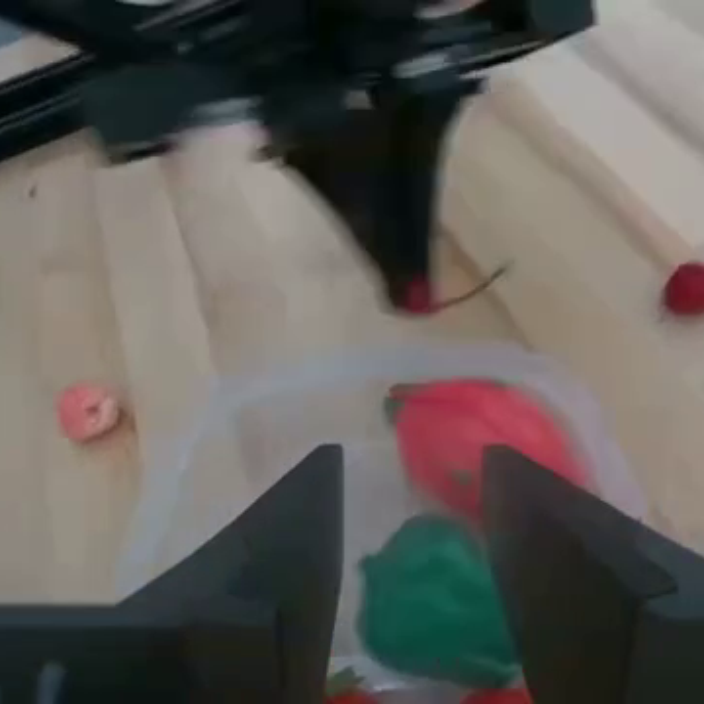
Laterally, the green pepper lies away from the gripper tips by 1.0 cm to the right.
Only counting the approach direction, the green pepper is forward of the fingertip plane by 4.5 cm.
